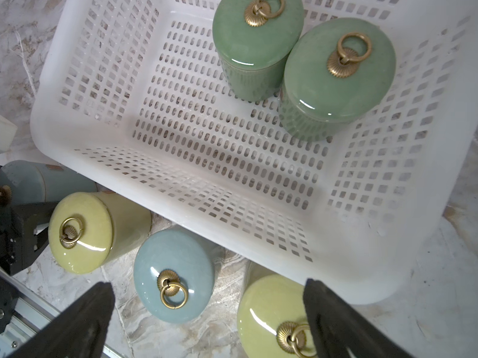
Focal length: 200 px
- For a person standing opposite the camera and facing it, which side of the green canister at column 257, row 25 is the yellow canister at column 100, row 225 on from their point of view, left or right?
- right
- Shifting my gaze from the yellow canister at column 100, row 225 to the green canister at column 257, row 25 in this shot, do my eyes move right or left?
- right
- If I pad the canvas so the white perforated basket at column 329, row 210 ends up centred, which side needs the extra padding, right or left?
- right
